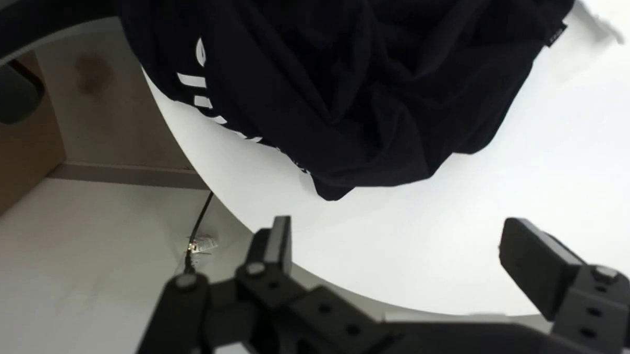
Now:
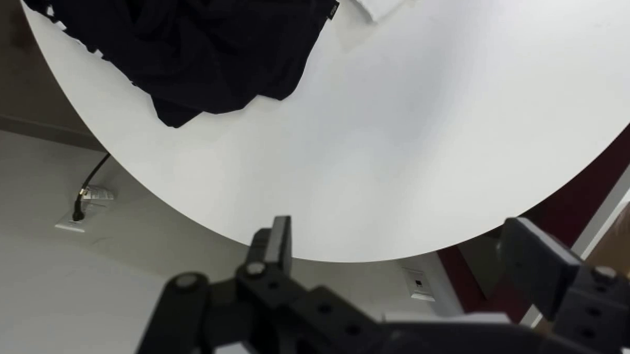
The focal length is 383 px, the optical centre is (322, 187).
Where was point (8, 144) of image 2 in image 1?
[98, 197]
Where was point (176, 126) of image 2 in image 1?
[336, 199]
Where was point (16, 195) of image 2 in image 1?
[123, 255]
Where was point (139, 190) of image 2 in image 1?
[238, 229]
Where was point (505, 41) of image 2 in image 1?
out of view
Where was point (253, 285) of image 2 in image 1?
on the gripper
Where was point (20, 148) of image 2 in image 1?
[110, 199]
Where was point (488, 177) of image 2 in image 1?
out of view
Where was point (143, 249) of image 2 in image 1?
hidden
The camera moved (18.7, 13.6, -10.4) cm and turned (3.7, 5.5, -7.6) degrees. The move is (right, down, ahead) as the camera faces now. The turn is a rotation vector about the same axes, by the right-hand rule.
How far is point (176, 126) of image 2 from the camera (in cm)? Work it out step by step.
Match in image 1: (336, 199)
Lens distortion: small
With the camera's turn undone = (336, 199) rotated by (-3.7, -5.5, 7.6) degrees = (296, 223)
Shift in x = 296 − 176 = 120 px
Pixels from centre = 296 − 322 = -26 px
Depth = (focal length × move right − pixels from centre × move ahead) ÷ shift = (383 × 18.7 − (-26) × (-10.4)) ÷ 120 = (7162.1 − 270.4) ÷ 120 = 6891.7 ÷ 120 = 57.4 cm
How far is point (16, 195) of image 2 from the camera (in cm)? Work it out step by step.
Match in image 1: (123, 255)
Lens distortion: small
With the camera's turn undone = (123, 255) rotated by (-3.7, -5.5, 7.6) degrees = (61, 254)
Shift in y = 254 − 195 = 59 px
Pixels from centre = 254 − 187 = 67 px
Depth = (focal length × move down − pixels from centre × move ahead) ÷ shift = (383 × 13.6 − 67 × (-10.4)) ÷ 59 = (5208.8 − (-696.8)) ÷ 59 = 5905.6 ÷ 59 = 100.1 cm
